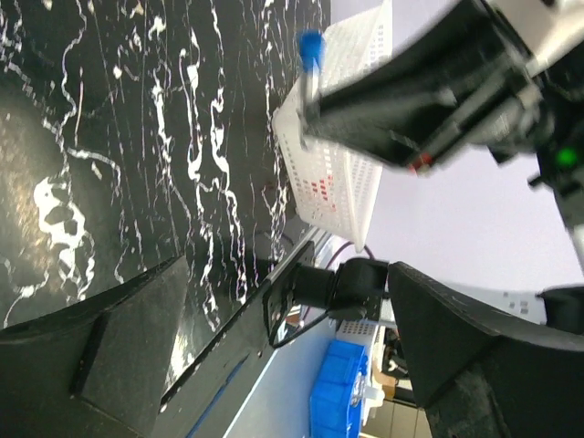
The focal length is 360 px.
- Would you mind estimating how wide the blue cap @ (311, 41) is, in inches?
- approximately 0.5 inches
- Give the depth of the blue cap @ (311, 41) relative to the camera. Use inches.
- approximately 7.2 inches
